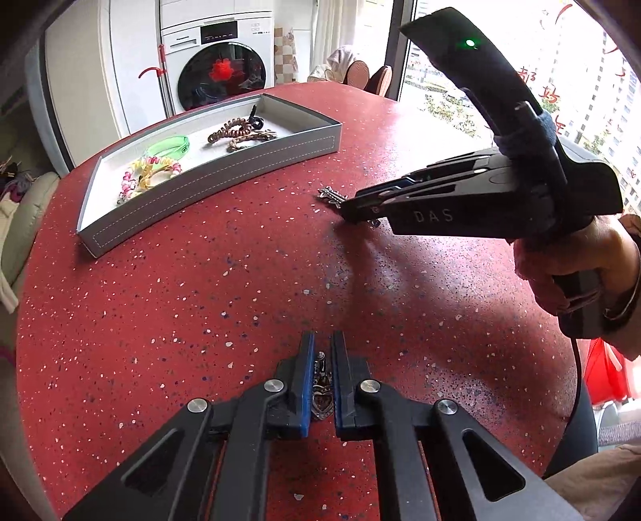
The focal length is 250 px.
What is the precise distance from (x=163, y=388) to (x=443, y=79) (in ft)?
17.242

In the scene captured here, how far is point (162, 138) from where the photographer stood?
0.916 ft

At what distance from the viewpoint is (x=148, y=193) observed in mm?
160

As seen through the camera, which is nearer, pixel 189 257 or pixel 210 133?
pixel 189 257

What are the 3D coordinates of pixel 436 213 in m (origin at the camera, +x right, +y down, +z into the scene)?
(0.051, -0.027, 0.100)

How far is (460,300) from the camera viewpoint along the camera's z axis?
156 millimetres

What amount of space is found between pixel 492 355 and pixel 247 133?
1.144 feet

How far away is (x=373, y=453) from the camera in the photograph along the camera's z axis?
0.100 meters

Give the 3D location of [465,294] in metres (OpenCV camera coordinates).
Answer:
(0.104, 0.015, 0.159)

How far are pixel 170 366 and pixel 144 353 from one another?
23 mm

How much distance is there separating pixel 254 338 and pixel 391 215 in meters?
0.101

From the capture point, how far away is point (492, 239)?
0.198m

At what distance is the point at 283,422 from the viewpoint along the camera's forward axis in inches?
2.52

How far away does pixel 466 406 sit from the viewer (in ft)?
0.370

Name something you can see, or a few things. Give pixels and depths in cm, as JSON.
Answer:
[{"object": "heart pendant", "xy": [323, 387], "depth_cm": 11.3}]

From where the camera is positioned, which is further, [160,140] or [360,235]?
[160,140]

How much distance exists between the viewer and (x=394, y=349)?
0.135 metres

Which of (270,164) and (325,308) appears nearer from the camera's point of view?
(325,308)
